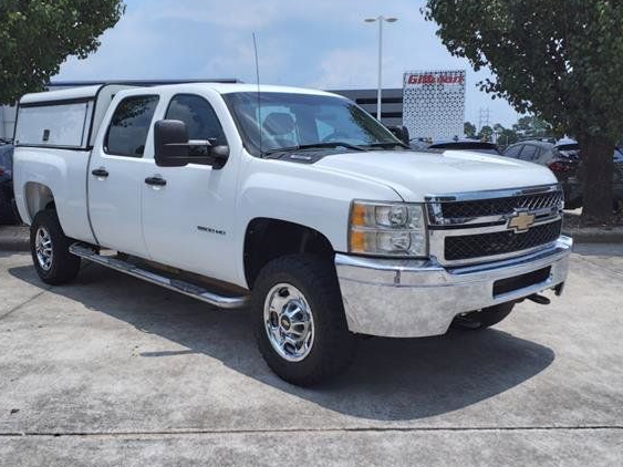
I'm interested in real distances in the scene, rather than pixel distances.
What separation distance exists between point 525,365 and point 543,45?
7.13m

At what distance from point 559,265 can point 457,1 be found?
23.3 feet

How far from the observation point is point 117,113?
18.9 ft

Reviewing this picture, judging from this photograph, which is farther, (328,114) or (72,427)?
(328,114)

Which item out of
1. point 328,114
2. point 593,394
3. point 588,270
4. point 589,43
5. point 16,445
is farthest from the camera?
point 589,43

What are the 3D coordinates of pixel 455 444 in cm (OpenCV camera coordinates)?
(76, 111, 336)

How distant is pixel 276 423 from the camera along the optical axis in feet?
11.8

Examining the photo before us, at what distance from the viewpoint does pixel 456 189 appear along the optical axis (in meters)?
3.68

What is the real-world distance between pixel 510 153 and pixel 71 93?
33.3 ft

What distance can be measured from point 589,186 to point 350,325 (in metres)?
8.28

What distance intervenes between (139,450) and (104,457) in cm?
18

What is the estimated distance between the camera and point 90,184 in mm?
5837

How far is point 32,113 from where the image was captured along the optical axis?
706 cm

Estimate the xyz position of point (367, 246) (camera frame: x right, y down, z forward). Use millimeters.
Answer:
(321, 72, 3621)

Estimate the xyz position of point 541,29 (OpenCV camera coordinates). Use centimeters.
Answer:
(355, -315, 986)

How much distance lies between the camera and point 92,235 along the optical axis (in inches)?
235

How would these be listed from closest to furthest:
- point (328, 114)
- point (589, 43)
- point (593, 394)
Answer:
point (593, 394)
point (328, 114)
point (589, 43)

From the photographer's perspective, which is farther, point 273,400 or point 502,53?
point 502,53

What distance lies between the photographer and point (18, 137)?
731 centimetres

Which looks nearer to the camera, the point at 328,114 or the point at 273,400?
the point at 273,400

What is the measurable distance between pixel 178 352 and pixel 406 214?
7.18 ft

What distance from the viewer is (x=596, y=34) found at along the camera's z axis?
9.09 m

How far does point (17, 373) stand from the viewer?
172 inches
